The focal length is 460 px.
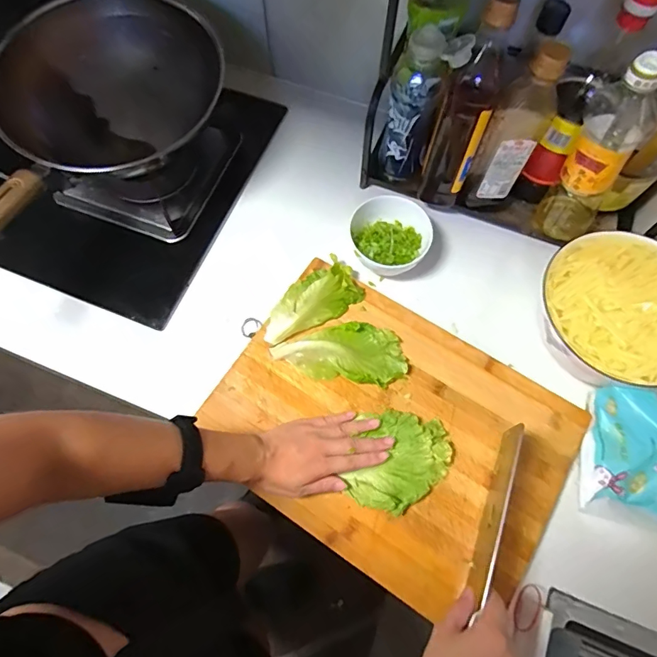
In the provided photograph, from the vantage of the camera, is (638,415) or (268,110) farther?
(268,110)

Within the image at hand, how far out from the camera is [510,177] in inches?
24.25

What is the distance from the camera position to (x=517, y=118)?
554 mm

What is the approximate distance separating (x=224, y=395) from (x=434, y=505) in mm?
286

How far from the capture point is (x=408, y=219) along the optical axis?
67.4cm

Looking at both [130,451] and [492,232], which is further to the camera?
[492,232]

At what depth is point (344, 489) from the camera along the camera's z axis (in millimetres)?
534

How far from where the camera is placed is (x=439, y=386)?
0.586 metres

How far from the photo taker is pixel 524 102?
0.536 meters

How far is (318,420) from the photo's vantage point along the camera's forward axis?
54.3cm

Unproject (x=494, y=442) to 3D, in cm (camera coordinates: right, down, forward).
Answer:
(20.0, 13.7, 55.4)

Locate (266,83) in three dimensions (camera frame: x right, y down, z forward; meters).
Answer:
(-0.108, -0.428, 0.795)

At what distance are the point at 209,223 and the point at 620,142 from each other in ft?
1.780

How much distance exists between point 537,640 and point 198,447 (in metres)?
0.391

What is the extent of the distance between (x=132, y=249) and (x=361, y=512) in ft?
1.626

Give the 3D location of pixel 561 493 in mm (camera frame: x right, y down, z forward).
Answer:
(281, 199, 556)

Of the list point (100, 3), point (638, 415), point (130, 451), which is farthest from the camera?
point (100, 3)

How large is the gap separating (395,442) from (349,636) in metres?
0.837

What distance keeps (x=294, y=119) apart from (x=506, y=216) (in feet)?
1.247

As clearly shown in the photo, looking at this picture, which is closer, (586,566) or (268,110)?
(586,566)

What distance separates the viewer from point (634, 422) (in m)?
0.528

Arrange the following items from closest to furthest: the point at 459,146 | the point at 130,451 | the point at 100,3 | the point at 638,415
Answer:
the point at 130,451
the point at 638,415
the point at 459,146
the point at 100,3

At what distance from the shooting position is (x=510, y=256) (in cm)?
67.4
